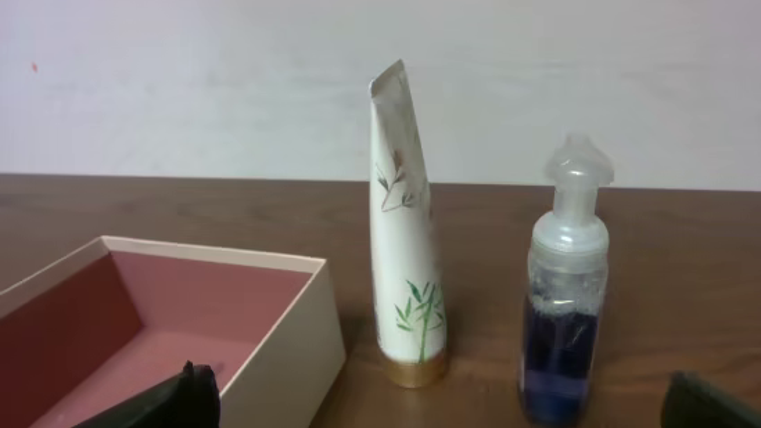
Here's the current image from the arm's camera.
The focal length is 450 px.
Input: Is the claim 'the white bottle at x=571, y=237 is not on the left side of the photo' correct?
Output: Yes.
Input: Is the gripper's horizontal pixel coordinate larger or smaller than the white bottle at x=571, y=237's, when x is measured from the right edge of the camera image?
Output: Larger.
